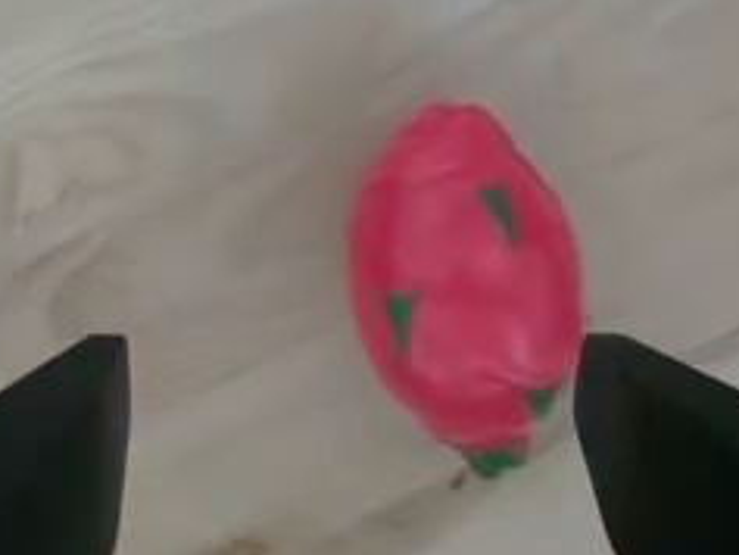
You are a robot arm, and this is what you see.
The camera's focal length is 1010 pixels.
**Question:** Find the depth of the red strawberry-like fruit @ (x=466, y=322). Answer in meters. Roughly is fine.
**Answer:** The depth is 0.19 meters.

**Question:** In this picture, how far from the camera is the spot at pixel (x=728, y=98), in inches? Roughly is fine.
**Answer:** I'd say 9 inches.

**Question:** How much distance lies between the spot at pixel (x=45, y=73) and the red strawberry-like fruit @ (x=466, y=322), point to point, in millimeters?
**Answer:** That's roughly 111 millimeters.

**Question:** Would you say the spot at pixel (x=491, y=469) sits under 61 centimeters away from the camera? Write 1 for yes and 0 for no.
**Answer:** 1

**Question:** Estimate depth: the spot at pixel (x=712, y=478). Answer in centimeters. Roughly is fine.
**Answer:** Approximately 8 centimeters.

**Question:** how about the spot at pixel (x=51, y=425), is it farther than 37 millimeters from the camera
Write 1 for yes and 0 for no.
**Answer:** 1

